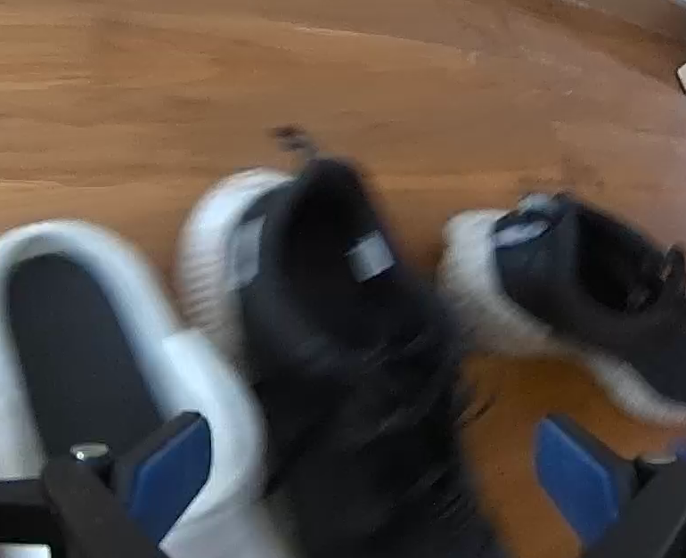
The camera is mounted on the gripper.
How far is point (474, 141) located from point (299, 132), in centimetres? Return JSON.
Answer:
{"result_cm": 14}
How far back from the lens is point (474, 141), in centimetres? Return JSON.
Answer:
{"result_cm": 47}
Say which is nearer to the lens: point (570, 14) or point (451, 119). Return JSON.
Answer:
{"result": "point (451, 119)"}
